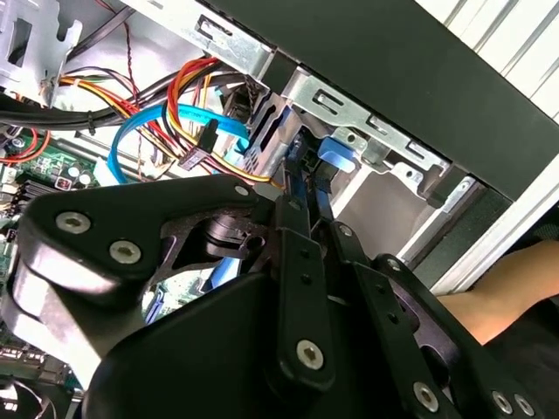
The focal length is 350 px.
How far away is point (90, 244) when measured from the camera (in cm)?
6.6

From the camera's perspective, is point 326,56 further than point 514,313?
No

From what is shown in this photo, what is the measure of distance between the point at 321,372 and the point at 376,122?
0.10 meters

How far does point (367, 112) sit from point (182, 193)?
8.0 cm

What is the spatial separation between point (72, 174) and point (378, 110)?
0.25 metres

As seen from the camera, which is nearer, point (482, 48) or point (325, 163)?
point (325, 163)

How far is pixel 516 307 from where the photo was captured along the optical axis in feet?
1.47

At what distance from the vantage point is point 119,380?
5.3cm

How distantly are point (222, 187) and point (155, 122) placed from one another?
13.1 cm

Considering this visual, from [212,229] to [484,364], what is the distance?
0.273ft

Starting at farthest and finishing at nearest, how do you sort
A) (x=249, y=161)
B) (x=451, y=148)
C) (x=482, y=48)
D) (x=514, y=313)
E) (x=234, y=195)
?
(x=514, y=313), (x=482, y=48), (x=249, y=161), (x=451, y=148), (x=234, y=195)

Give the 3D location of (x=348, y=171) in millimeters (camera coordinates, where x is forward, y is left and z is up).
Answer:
(157, -32, 16)

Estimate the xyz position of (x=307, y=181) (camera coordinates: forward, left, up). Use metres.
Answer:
(0.160, -0.014, 0.012)

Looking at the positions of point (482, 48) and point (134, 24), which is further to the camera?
point (482, 48)

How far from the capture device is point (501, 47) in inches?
11.95

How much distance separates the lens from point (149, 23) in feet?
0.82

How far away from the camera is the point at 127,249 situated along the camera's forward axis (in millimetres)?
70

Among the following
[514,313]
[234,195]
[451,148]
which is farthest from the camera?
[514,313]

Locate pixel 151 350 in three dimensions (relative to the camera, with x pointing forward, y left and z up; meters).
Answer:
(0.059, 0.022, -0.025)

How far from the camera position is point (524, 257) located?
462mm

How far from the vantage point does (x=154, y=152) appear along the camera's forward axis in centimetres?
28.3

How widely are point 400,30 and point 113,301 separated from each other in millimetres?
120

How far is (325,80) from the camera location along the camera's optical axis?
127 mm
